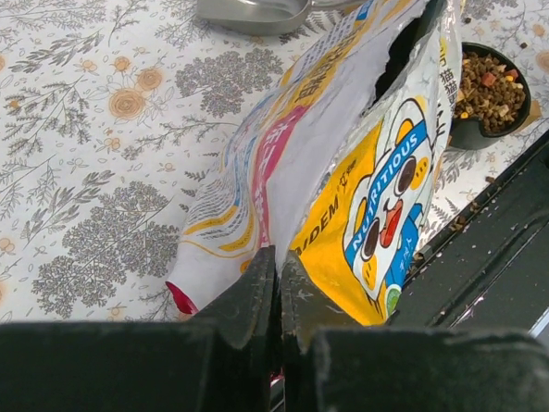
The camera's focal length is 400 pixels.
Input: In this picture, how far from the camera is point (533,152) in mm? No need to be exact. Leave out the unit.
Output: 489
Input: Identify whichever of point (340,202) and point (473,253) lies farther from the camera.
Output: point (473,253)
Input: Distance of point (106,271) relative to point (473,253) in mm? No need to be exact. Leave out the unit.
Output: 388
Input: How far does the camera sit from point (38,339) in mm? No need to be exact. Leave out the unit.
Output: 34
Input: Point (106,271) closer than 200mm to the lens?
Output: No.
Input: Give me the depth of point (131,30). (Unit: mm) No need to be exact. Leave out the unit.
Output: 490
Input: How far is point (271,54) from me, looking through this camera in mm? No need to be exact. Leave out the unit.
Output: 499
Input: From point (38,339), how far is point (131,30) in mm? No need to be exact. Leave out the unit.
Output: 534
